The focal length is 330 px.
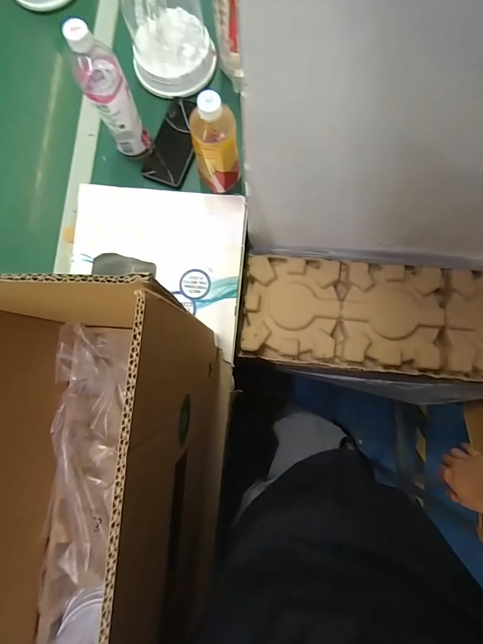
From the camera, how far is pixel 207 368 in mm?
477

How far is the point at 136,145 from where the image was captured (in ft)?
1.941

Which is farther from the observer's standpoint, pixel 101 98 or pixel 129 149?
pixel 129 149

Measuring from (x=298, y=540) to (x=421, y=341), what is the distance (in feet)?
1.275

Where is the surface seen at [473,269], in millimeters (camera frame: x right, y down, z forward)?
(409, -92, 584)

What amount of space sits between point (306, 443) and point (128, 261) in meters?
0.450

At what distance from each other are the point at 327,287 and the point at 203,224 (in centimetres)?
25.5

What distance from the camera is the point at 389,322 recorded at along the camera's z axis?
1.908 feet

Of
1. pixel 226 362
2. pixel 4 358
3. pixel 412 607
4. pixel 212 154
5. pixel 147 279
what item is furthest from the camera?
pixel 226 362

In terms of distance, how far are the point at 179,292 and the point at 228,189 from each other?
0.211 meters

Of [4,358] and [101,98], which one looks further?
[101,98]

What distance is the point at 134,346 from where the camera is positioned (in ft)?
0.656

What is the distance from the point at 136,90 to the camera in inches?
25.83

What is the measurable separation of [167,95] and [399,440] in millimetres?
1097

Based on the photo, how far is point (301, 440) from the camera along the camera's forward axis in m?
0.592

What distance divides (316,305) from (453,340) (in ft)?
0.786

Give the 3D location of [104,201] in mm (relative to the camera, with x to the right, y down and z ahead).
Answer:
(-254, -223, 616)

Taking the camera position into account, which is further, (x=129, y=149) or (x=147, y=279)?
(x=129, y=149)

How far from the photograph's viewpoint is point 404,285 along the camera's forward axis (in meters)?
0.589

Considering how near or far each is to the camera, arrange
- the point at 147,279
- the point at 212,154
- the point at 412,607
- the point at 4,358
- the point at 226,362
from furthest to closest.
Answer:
the point at 226,362, the point at 212,154, the point at 4,358, the point at 412,607, the point at 147,279

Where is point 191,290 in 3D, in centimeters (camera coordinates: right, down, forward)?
(-8.9, -5.6, 58.8)

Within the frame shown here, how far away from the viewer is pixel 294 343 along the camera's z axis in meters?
0.593

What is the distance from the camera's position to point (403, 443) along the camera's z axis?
102.5cm
